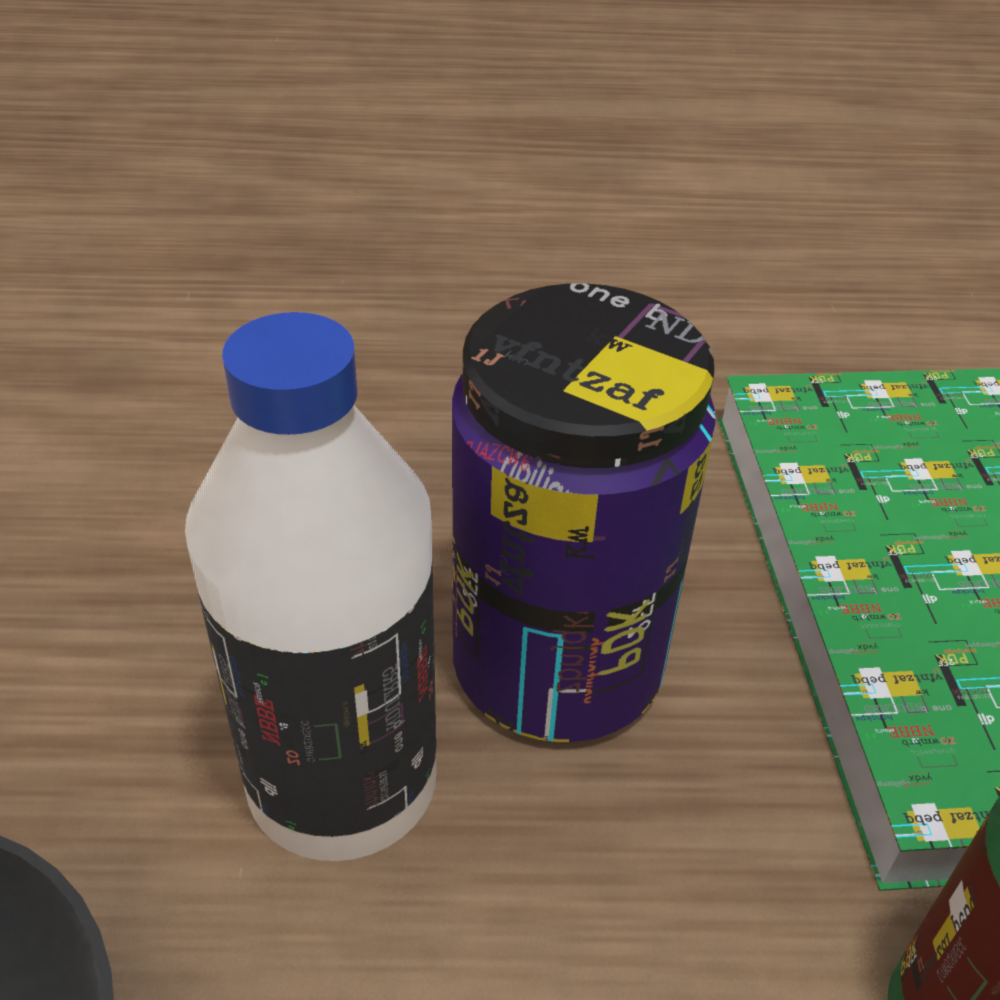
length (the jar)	15.3 cm.
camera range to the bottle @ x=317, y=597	27.4 cm.
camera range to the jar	30.8 cm.
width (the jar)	7.3 cm.
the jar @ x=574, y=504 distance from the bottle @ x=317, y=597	7.6 cm.
